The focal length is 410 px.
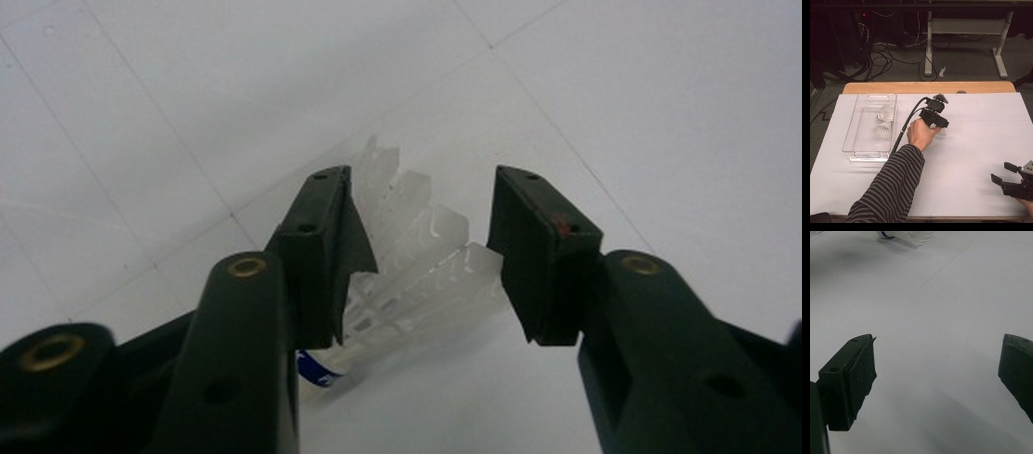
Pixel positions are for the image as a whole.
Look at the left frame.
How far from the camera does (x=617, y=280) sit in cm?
7.2

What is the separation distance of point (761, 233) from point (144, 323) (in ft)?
0.766

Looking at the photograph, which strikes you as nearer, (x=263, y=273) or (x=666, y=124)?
(x=263, y=273)

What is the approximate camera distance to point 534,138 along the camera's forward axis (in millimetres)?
161

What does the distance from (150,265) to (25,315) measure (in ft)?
0.129

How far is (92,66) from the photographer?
0.478 feet

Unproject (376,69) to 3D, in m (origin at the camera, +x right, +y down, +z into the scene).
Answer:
(-0.009, -0.061, 0.158)

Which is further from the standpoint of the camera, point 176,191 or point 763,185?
point 763,185

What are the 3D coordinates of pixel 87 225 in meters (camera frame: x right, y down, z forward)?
(-0.105, -0.001, 0.136)

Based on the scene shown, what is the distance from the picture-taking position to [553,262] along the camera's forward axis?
7.8 cm

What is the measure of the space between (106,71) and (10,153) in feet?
0.137

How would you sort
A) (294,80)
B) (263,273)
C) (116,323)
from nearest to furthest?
1. (263,273)
2. (116,323)
3. (294,80)

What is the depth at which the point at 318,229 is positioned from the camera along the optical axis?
78 millimetres

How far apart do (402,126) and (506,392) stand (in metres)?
0.103

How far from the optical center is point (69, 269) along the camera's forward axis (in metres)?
0.133

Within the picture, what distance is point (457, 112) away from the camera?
15.9 cm

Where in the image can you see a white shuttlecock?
[426, 275]

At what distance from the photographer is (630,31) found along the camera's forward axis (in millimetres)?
175
